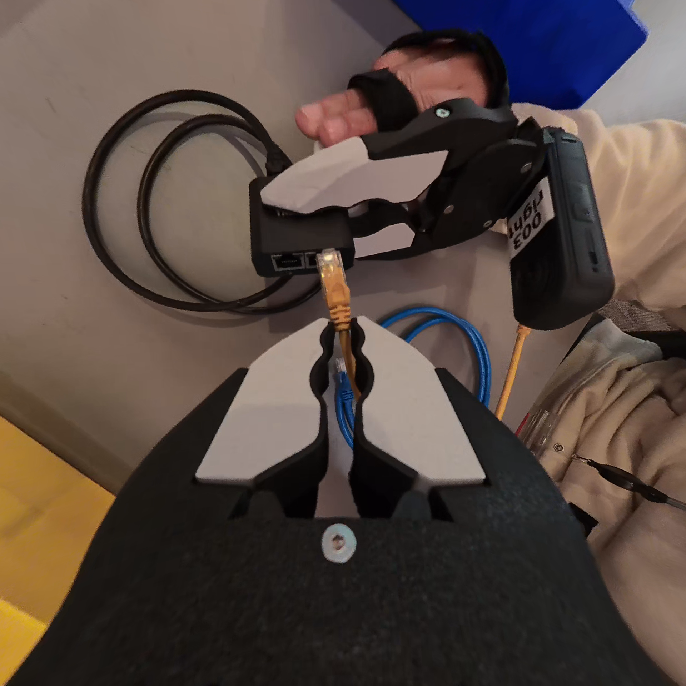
The range from the camera to the spot at pixel (7, 317) is 19.3 cm.
Straight-line distance, the spot at pixel (330, 582) to the spot at pixel (7, 317): 27.3 cm.
Relative to the camera, the spot at pixel (330, 582) sits at a depth of 4.5 cm.
The Euclidean distance from the spot at pixel (357, 288) to the spot at pixel (378, 409) measures 18.5 cm.
Compared with the spot at pixel (357, 288), the spot at pixel (681, 298) is farther from the lens by 3.9 cm.
Seen from the camera, the spot at pixel (378, 409) lies at a depth of 8.0 cm.
